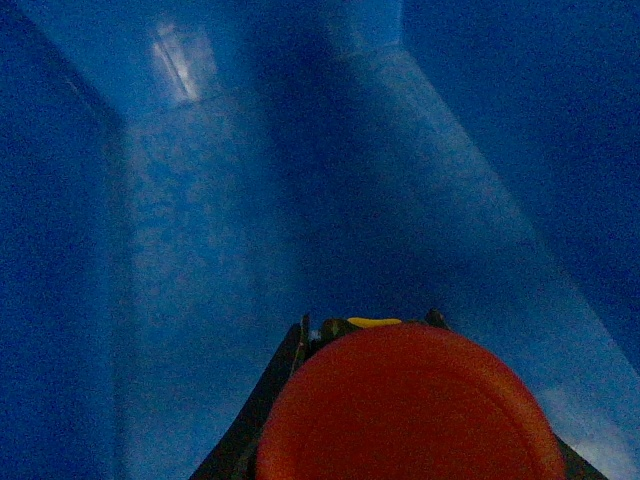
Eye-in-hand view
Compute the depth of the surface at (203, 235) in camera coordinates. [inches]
13 in

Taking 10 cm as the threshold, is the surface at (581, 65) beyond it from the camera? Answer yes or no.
yes

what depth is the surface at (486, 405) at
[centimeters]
6 cm

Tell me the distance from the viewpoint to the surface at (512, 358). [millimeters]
248 mm

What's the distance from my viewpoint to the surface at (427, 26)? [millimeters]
353 mm

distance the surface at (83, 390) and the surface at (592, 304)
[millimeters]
314 mm

